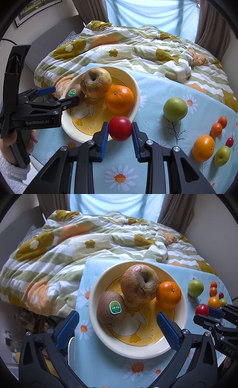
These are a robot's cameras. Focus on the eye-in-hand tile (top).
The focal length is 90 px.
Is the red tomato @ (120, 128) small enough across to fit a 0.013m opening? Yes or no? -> no
